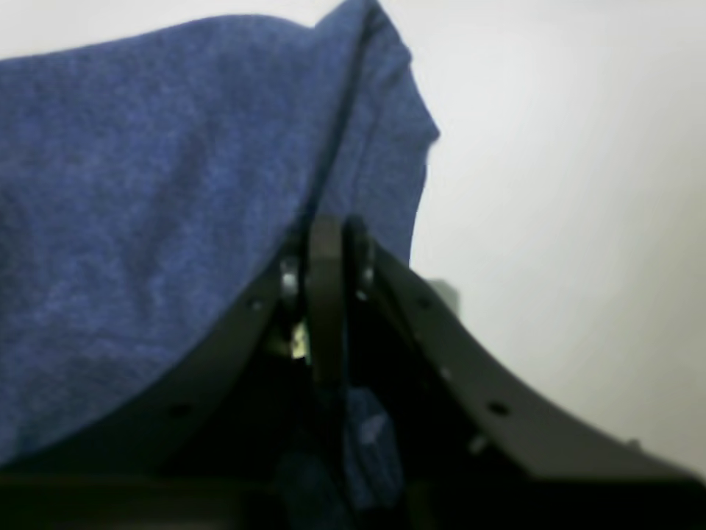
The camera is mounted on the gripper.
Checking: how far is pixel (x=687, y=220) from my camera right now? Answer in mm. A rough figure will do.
Approximately 128 mm.

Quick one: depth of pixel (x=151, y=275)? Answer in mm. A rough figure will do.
Maybe 119 mm.

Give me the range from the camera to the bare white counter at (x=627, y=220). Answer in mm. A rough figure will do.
The bare white counter at (x=627, y=220) sits about 127 mm away.

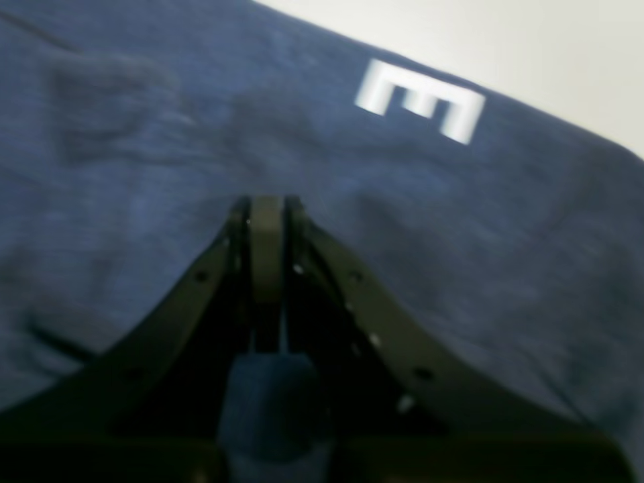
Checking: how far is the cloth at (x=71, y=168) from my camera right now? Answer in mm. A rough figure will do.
Approximately 131 mm.

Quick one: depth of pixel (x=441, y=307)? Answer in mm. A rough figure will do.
Maybe 137 mm.

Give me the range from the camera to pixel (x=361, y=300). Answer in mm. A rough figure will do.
Pixel (x=361, y=300) sits about 75 mm away.

